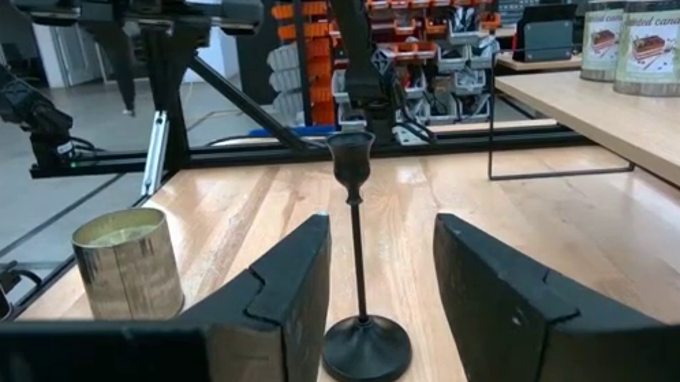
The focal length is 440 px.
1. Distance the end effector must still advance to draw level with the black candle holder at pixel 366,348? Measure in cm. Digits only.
15.3
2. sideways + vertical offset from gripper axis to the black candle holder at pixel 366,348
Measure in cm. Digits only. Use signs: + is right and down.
[1.0, 18.6]
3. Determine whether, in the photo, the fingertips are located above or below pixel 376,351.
above
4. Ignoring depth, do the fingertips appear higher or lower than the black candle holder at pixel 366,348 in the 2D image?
higher
